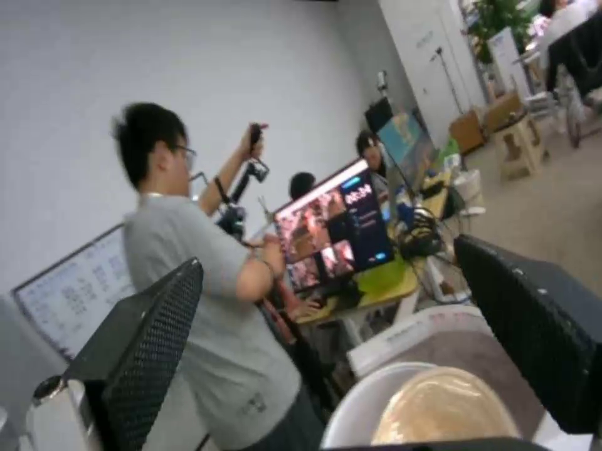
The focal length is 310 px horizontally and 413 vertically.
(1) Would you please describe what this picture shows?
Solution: It is a tilted view of a busy indoor workspace where a person with glasses stands holding a device near a screen, with cluttered tables, other people in the background and a round container between two black gripper fingers.
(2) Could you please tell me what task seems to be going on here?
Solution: A person in a grey T-shirt seems to be holding up and operating a handheld device in front of a screen.
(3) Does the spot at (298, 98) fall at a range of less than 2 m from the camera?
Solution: No.
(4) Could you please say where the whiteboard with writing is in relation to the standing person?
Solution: On the wall behind the person
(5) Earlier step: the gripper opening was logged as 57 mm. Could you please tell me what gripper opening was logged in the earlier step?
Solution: 57 mm
